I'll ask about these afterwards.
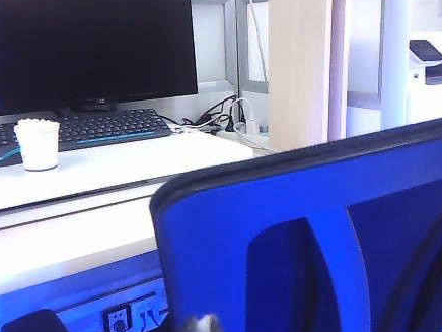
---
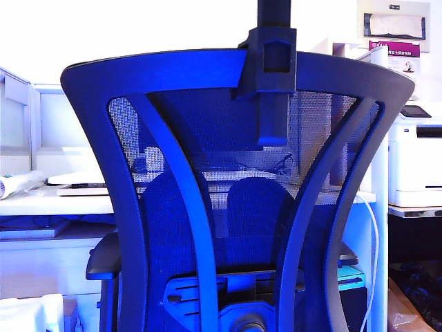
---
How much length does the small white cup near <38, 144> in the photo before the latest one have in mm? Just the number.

100

